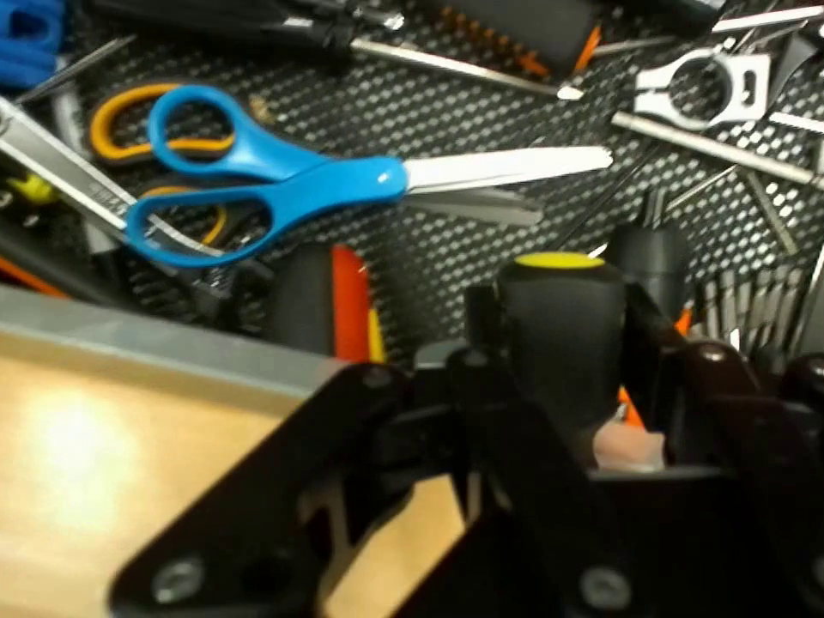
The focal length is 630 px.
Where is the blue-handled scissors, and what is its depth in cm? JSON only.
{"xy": [318, 183], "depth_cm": 29.8}
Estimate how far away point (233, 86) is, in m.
0.306
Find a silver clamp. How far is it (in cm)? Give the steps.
Pixel: (742, 69)
Endpoints: (636, 85), (768, 94)
Size in pixels = √((768 - 636)² + (94 - 85)²) = 132 px
Actual size ≈ 5.9 cm
Depth = focal length · actual size / size in pixels = 630 · 5.9 / 132 = 28.2 cm
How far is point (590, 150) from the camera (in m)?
0.301
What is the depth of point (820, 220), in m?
0.299
